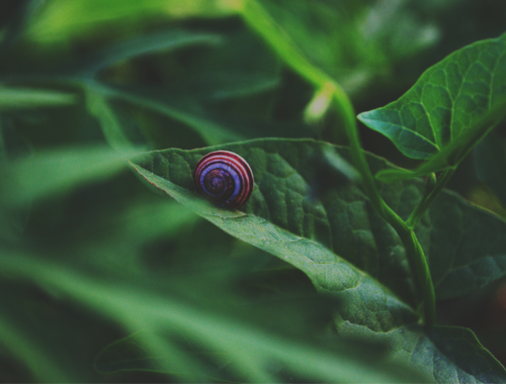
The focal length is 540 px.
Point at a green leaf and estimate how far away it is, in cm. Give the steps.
Location: (301, 212)
Edges: (147, 154), (406, 261)
Size in the image = √((406 - 147)² + (261 - 154)²) = 280 px
Real size ≈ 8.3 cm
Distance from the camera = focal length · real size / size in the image = 540 · 8.3 / 280 = 16.0 cm
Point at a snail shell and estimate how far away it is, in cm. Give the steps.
Location: (224, 179)
Edges: (198, 162), (250, 195)
Size in the image = √((250 - 198)² + (195 - 162)²) = 62 px
Real size ≈ 1.8 cm
Distance from the camera = focal length · real size / size in the image = 540 · 1.8 / 62 = 15.7 cm
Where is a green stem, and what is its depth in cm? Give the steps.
Location: (429, 198)
Edges: (408, 225), (452, 168)
Size in the image = √((452 - 408)² + (225 - 168)²) = 72 px
Real size ≈ 2.0 cm
Distance from the camera = focal length · real size / size in the image = 540 · 2.0 / 72 = 15.0 cm
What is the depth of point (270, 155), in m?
0.161
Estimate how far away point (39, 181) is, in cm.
13.7
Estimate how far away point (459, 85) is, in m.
0.152
